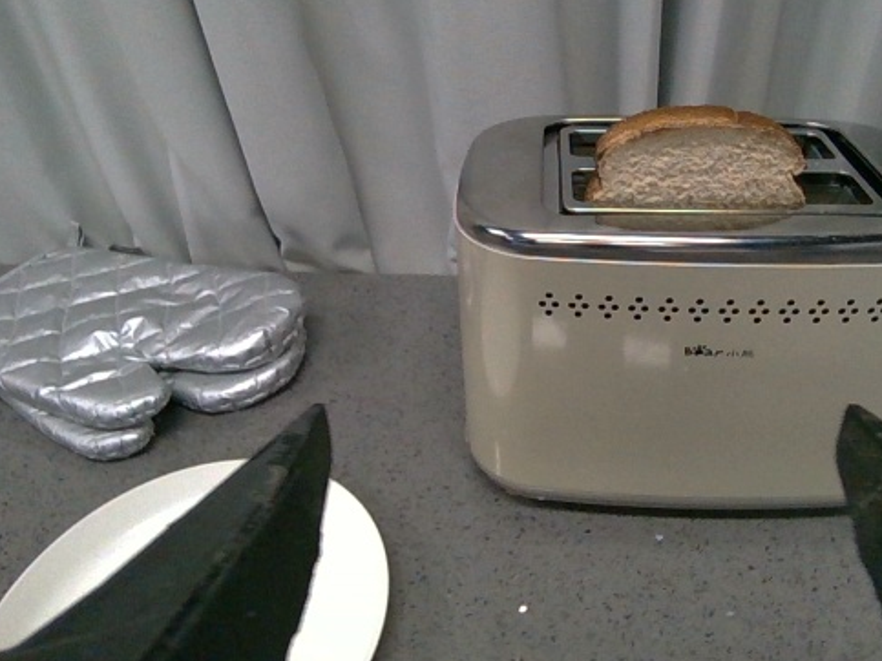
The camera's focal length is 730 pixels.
- How far is the plate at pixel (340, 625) laterally from where the fingertips are?
A) 9.1cm to the left
B) 9.1cm to the right
- A
- In the wrist-mounted camera's picture, how far above or below the tool's aim does the plate appear?
A) 26.0cm up
B) 26.0cm down
- B
- to reach the toaster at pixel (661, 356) do the jaws go right?
A) No
B) Yes
- B
- what sideways move puts the gripper in line with the bread at pixel (674, 156)?
A) 6.6cm to the right
B) 6.6cm to the left
- A
- how far forward along the gripper's axis is the plate relative to the finger tips
A) 34.5cm
B) 54.4cm
C) 21.9cm
D) 13.9cm
- D
- Distance from the jaw tips to the toaster along the approach axis?
A) 10.6cm
B) 20.1cm
- B
